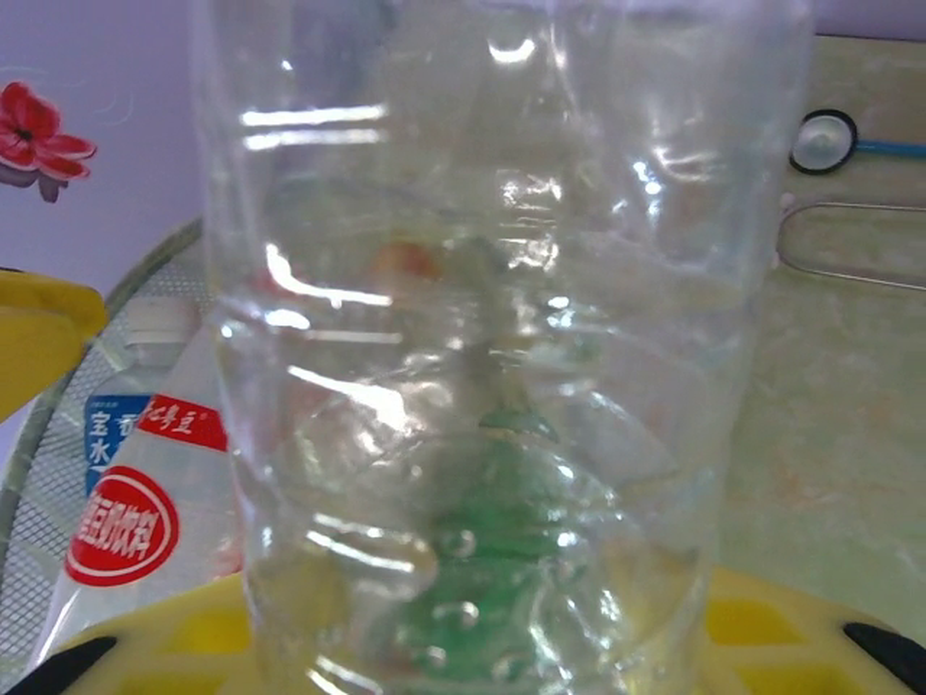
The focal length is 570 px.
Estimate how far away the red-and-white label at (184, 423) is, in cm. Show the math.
Physical span: about 1.4 cm
Edges: (180, 440), (190, 402)
Span in the image = sqrt((190 - 180)^2 + (440 - 402)^2) = 39 px
Distance from the camera = focal length * physical span / span in the image = 570 * 1.4 / 39 = 20.5 cm
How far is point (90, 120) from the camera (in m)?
0.55
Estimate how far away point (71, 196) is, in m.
0.56
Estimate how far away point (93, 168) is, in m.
0.56
